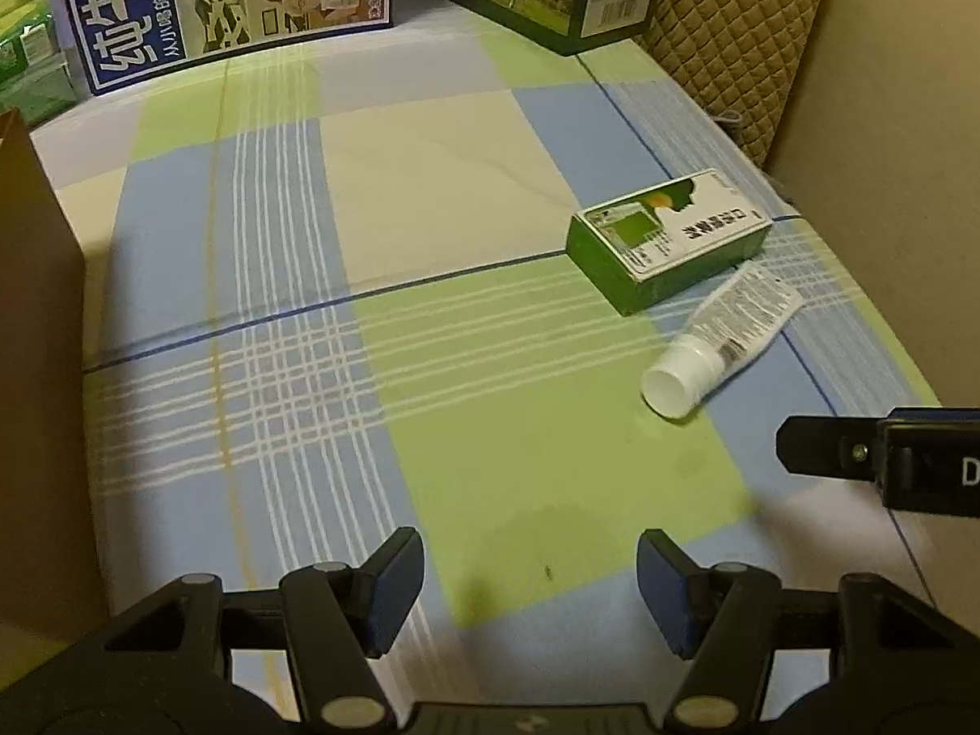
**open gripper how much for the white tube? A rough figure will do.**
around 4 cm

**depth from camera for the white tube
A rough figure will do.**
around 30 cm

